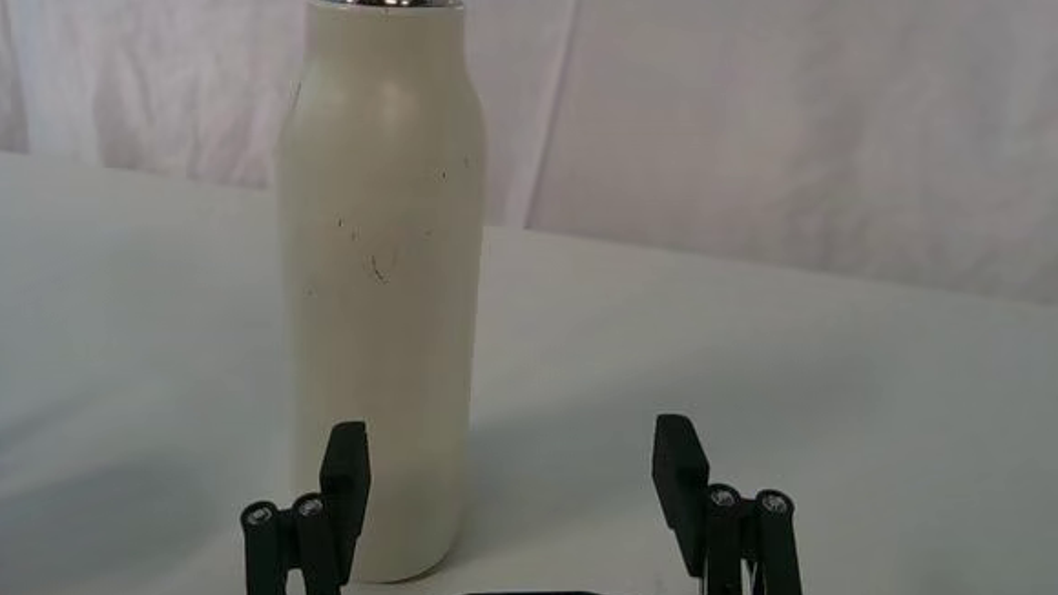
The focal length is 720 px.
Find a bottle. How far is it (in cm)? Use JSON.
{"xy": [382, 141], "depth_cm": 20.0}
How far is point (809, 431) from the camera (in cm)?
35.5
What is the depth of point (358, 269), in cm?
21.2
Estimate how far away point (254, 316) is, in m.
0.427
